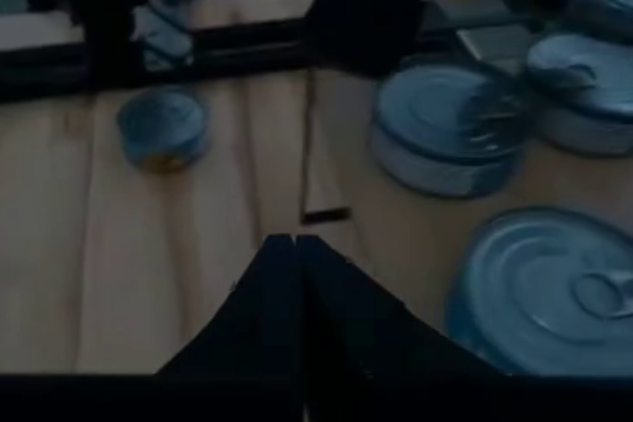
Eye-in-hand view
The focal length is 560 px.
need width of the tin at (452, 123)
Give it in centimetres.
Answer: around 8.0cm
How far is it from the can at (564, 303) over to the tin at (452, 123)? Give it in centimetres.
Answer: around 10.5cm
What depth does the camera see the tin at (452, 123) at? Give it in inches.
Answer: around 11.3in
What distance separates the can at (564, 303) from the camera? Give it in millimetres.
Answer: around 216mm
